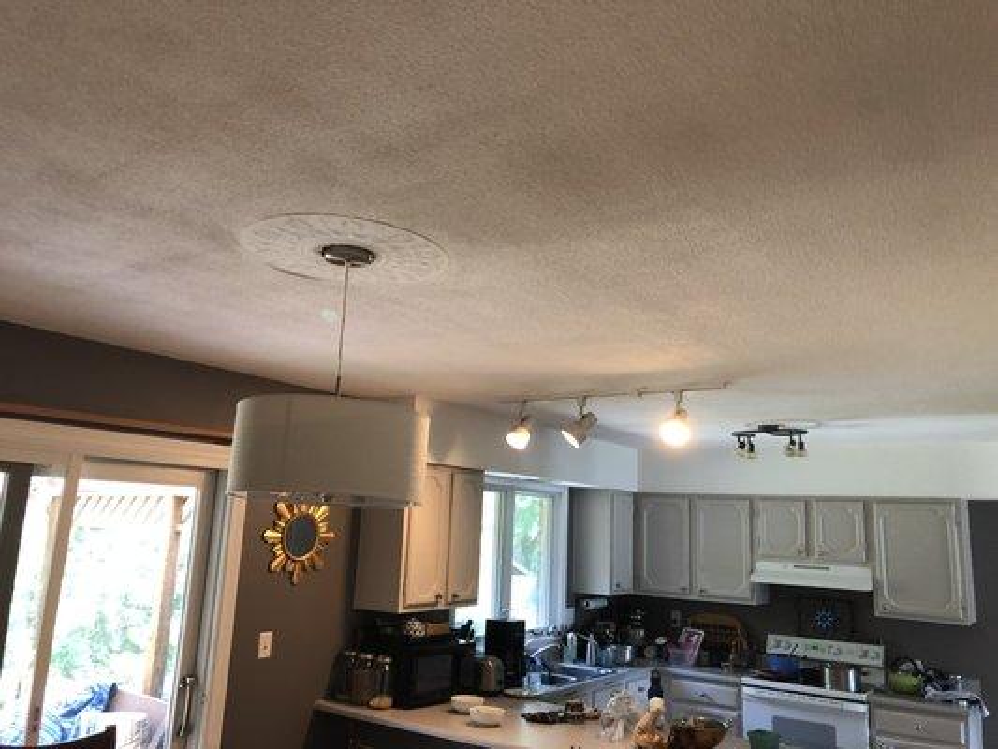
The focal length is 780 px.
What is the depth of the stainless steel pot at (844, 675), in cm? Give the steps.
Opposite edges: (821, 675), (861, 679)
Actual span ~ 27.3 cm
Span in pixels = sqrt((861 - 821)**2 + (679 - 675)**2) = 40 px
Depth = focal length * actual span / span in pixels = 780 * 27.3 / 40 = 532.4 cm
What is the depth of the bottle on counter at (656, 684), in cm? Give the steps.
Opposite edges: (652, 669), (656, 698)
Actual span ~ 14.8 cm
Span in pixels = sqrt((656 - 652)**2 + (698 - 669)**2) = 29 px
Depth = focal length * actual span / span in pixels = 780 * 14.8 / 29 = 398.1 cm
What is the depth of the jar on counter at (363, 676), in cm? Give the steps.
Opposite edges: (366, 653), (361, 706)
Actual span ~ 27.4 cm
Span in pixels = sqrt((366 - 361)**2 + (706 - 653)**2) = 53 px
Depth = focal length * actual span / span in pixels = 780 * 27.4 / 53 = 403.2 cm
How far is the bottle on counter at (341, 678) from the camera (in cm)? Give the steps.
Opposite edges: (346, 649), (339, 701)
Actual span ~ 28.1 cm
Span in pixels = sqrt((346 - 339)**2 + (701 - 649)**2) = 52 px
Depth = focal length * actual span / span in pixels = 780 * 28.1 / 52 = 421.5 cm
